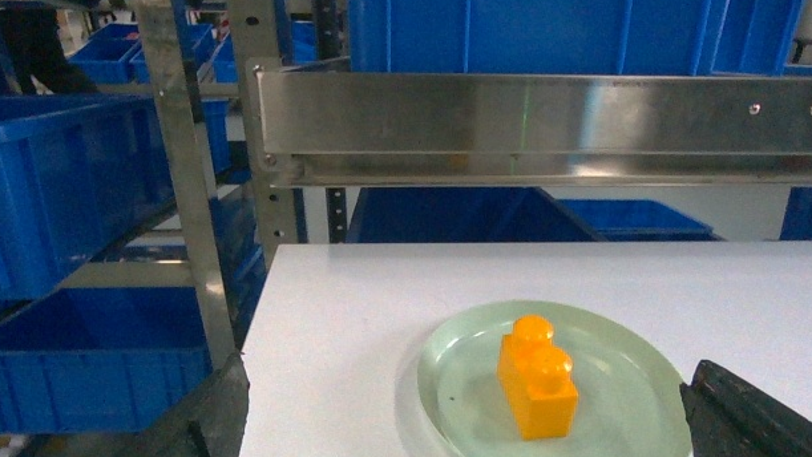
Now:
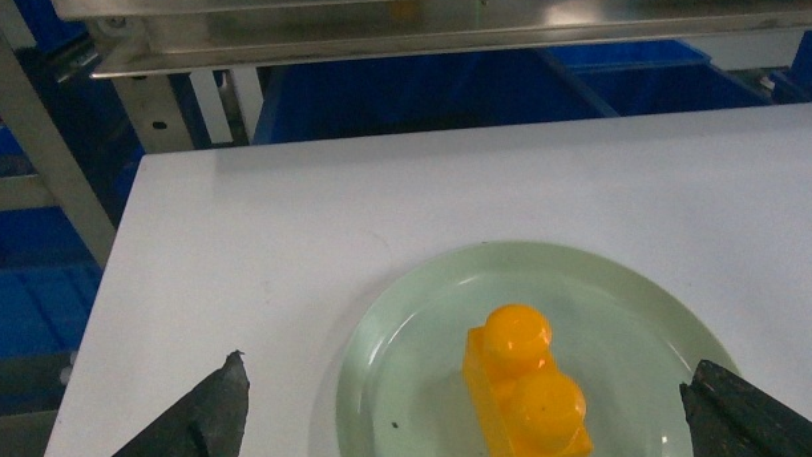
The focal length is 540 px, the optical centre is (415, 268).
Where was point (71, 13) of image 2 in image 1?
[272, 151]
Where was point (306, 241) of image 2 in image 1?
[391, 299]
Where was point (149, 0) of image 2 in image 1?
[316, 145]
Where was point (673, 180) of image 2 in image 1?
[650, 280]
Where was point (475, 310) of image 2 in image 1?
hidden
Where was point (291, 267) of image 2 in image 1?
[381, 313]
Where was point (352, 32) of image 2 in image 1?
[432, 171]
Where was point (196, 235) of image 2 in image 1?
[316, 292]
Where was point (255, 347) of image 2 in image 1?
[359, 354]
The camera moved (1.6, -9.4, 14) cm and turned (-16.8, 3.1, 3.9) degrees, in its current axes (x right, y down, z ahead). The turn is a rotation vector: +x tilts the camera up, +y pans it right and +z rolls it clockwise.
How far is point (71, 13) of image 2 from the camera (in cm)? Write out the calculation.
Same point in image 1: (272, 151)
Lens distortion: small
Without the rotation = (272, 151) rotated by (16.8, -3.1, -3.9) degrees = (207, -22)
Disparity in x = 207 - 71 = 136 px
Pixels from centre = 207 - 415 = -208 px
Depth = (focal length * move right - pixels from centre * move ahead) / disparity = (540 * 1.6 - (-208) * 14) / 136 = (864 - (-2912)) / 136 = 3776 / 136 = 27.8 cm
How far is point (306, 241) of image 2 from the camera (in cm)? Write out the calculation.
Same point in image 1: (391, 299)
Lens distortion: small
Without the rotation = (391, 299) rotated by (16.8, -3.1, -3.9) degrees = (357, 141)
Disparity in y = 141 - 241 = -100 px
Pixels from centre = 141 - 268 = -127 px
Depth = (focal length * move down - pixels from centre * move ahead) / disparity = (540 * (-9.4) - (-127) * 14) / (-100) = (-5076 - (-1778)) / (-100) = -3298 / (-100) = 33.0 cm
